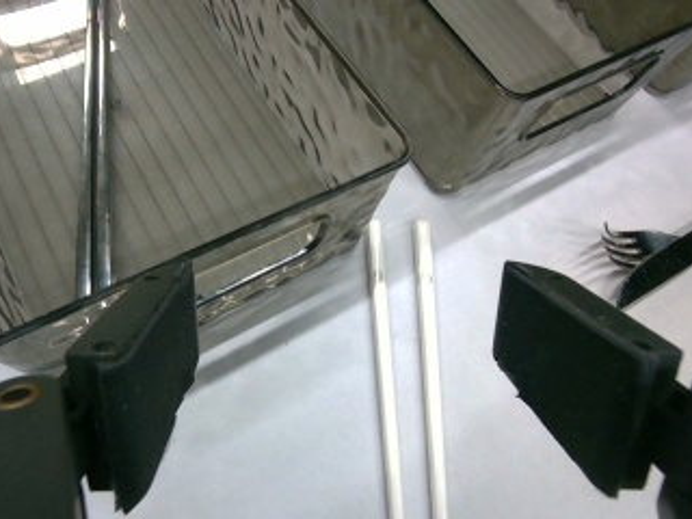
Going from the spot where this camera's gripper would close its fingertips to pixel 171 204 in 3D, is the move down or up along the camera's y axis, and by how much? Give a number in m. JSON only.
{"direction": "up", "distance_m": 0.034}

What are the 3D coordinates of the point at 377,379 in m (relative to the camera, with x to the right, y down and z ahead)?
(0.013, 0.053, 0.210)

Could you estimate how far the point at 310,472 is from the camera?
0.621ft

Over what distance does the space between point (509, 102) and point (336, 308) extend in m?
0.113

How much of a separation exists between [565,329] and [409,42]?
17.7cm

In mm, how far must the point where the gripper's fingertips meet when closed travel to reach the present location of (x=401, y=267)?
124

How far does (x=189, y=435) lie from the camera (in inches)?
7.28

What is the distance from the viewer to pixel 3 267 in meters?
0.188

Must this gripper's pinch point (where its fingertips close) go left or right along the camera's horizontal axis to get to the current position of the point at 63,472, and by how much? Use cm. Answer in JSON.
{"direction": "left", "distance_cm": 3.1}

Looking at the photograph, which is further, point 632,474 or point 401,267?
point 401,267

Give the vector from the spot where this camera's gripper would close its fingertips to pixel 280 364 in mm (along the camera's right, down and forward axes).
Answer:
(-30, 39, 90)

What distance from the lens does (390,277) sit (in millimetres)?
232

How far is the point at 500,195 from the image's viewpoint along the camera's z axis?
0.265 meters

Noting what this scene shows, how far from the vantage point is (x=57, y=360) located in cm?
14.3

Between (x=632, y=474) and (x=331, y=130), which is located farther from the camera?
(x=331, y=130)

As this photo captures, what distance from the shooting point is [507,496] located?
201 millimetres

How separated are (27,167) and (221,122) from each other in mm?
98

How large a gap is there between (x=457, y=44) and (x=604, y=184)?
0.142 meters

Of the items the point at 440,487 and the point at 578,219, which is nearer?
the point at 440,487

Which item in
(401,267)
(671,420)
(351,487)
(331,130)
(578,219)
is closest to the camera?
(671,420)

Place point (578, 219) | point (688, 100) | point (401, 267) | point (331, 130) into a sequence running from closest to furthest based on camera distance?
point (331, 130)
point (401, 267)
point (578, 219)
point (688, 100)

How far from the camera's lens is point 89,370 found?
2.38 inches

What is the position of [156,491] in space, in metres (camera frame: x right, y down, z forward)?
(-0.073, 0.090, 0.175)

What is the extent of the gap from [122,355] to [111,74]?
23.8 centimetres

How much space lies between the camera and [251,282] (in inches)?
7.33

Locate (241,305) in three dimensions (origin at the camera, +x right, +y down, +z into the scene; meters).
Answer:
(-0.048, 0.021, 0.210)

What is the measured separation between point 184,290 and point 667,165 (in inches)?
12.38
